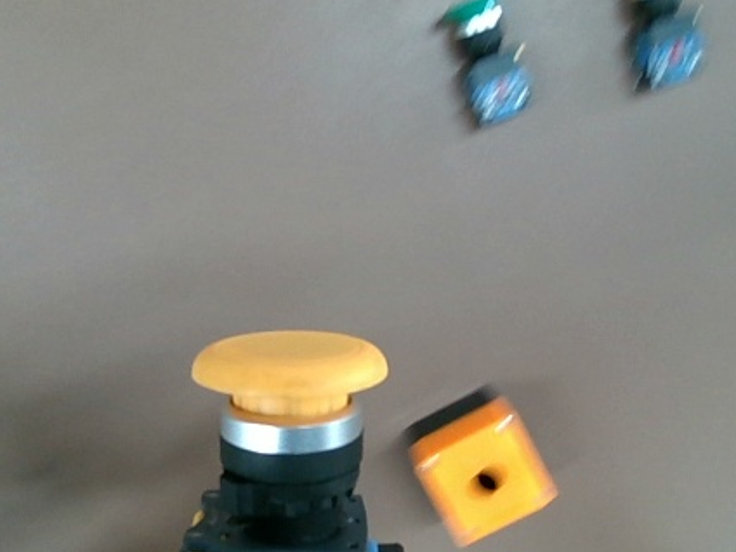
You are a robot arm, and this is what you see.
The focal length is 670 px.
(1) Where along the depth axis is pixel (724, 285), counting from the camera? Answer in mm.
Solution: 529 millimetres
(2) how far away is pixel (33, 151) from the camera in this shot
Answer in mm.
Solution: 466 millimetres
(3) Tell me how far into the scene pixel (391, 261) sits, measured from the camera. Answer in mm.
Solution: 503 millimetres
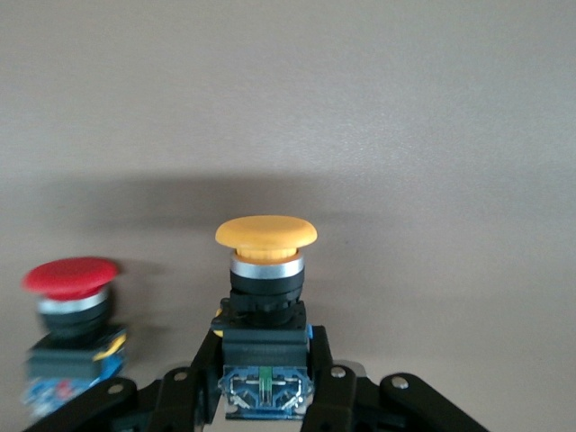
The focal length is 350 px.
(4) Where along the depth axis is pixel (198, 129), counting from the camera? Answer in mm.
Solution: 182 millimetres
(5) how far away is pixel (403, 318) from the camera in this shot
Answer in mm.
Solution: 201 millimetres
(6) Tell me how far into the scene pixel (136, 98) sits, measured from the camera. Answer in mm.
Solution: 179 millimetres
